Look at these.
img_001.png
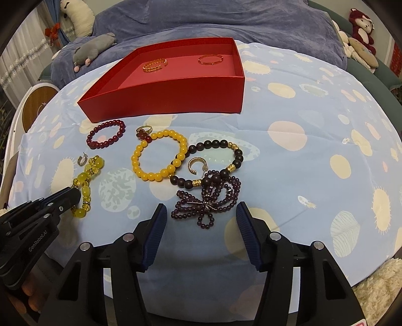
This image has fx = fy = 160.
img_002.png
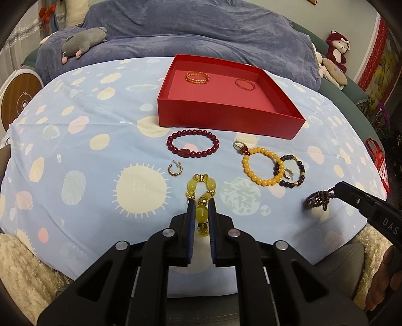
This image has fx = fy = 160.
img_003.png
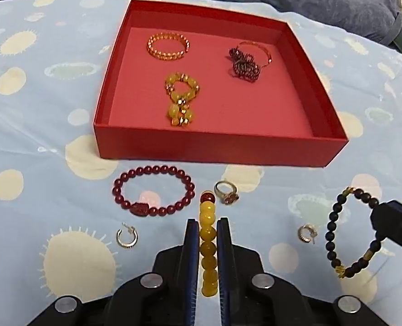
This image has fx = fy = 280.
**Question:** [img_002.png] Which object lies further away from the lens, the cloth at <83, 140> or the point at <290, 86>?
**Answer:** point at <290, 86>

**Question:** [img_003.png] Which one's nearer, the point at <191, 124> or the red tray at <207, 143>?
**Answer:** red tray at <207, 143>

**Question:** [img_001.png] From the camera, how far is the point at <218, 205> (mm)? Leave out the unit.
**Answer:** 123

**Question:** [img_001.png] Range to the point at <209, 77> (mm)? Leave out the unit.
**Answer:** 137

